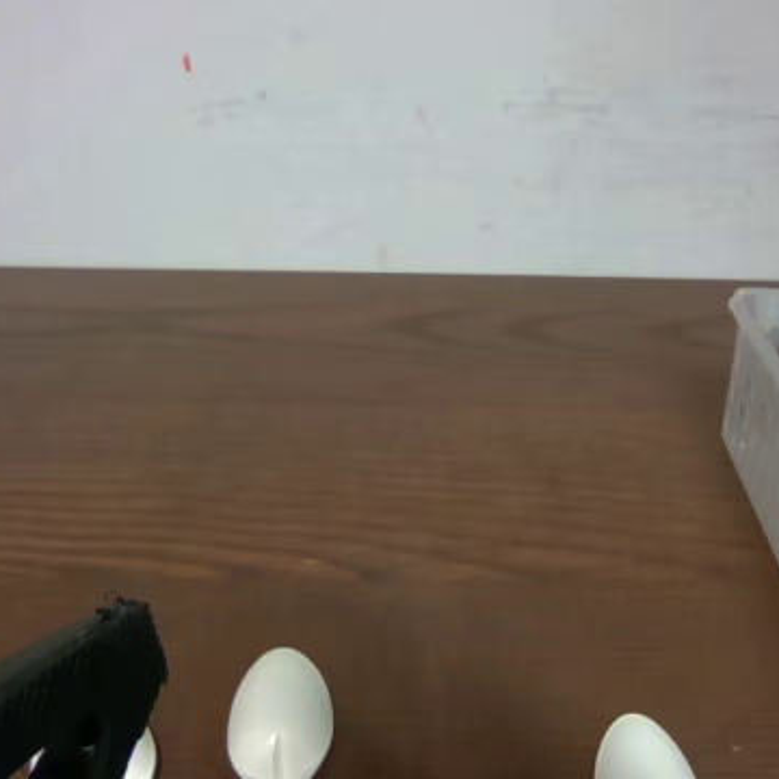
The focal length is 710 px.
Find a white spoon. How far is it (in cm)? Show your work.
Position in the image: (284, 713)
Endpoints: (230, 713), (332, 713)
Size in pixels = 332 - 230 = 102 px
Actual size ≈ 3.7 cm
Depth = focal length · actual size / size in pixels = 710 · 3.7 / 102 = 25.8 cm
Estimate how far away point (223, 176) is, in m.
0.560
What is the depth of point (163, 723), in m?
0.255
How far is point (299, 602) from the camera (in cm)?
30.6
